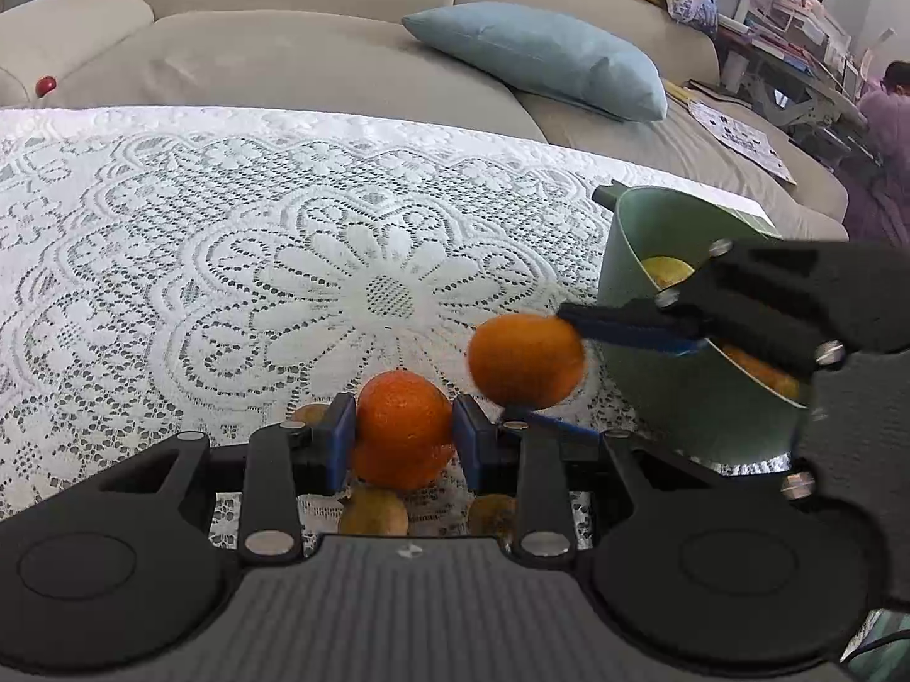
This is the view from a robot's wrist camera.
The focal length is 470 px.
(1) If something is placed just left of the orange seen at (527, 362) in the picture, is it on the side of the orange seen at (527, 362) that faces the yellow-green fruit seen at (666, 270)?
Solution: No.
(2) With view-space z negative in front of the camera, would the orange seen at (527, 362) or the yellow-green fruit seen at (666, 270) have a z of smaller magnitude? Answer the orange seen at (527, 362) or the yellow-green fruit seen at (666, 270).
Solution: The orange.
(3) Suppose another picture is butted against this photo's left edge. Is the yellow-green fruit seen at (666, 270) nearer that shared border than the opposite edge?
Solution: No.
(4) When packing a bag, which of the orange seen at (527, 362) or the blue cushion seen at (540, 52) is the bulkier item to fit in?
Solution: The blue cushion.
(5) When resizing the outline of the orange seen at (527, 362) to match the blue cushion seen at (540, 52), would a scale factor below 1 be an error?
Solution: Yes.
